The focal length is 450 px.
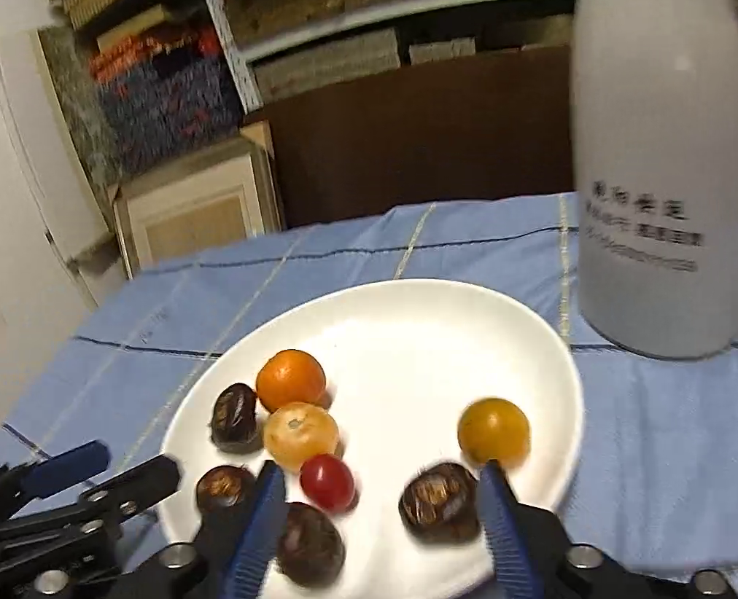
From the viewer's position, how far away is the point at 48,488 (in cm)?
18.0

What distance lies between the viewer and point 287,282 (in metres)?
0.482

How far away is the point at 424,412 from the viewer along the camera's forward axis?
270 mm

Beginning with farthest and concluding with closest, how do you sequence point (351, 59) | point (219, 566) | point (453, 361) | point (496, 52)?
point (351, 59), point (496, 52), point (453, 361), point (219, 566)

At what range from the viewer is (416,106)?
0.994 m

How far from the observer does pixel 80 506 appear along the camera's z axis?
0.129m

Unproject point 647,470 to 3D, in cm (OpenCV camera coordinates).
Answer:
(14.9, 8.7, 19.4)

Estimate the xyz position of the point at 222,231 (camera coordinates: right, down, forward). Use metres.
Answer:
(-0.417, -0.201, 1.227)

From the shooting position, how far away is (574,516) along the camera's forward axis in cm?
18.8

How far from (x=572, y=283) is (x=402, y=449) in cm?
20.8

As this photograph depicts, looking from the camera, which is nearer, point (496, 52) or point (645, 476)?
point (645, 476)

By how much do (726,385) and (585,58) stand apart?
0.221 metres

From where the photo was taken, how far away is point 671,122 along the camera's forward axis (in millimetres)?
186

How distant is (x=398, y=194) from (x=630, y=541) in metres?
1.020

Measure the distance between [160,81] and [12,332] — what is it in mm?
897

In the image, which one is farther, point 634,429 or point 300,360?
point 300,360

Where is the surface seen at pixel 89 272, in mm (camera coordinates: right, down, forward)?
(-946, -121, 1313)

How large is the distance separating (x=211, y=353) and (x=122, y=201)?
1192 mm

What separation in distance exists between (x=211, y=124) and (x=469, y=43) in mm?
782

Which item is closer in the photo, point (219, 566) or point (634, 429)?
point (219, 566)

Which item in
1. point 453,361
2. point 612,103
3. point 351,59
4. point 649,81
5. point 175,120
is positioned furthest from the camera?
point 175,120

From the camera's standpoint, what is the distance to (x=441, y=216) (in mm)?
512

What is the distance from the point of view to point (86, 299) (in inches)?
51.07
